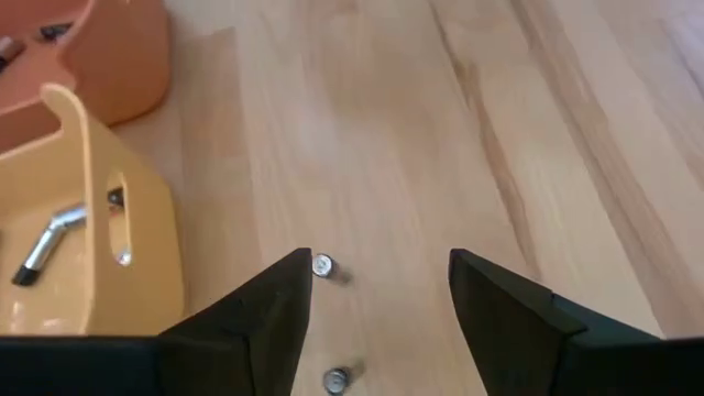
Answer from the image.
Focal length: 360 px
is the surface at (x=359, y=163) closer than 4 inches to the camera no
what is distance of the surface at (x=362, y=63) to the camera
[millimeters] roughly 235 millimeters
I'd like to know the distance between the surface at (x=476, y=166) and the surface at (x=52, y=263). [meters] roughly 0.267 meters
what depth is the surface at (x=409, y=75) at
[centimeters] roughly 22.5 centimeters
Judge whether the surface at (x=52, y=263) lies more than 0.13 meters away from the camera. yes
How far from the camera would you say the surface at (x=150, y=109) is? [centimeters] roughly 25.4 centimeters
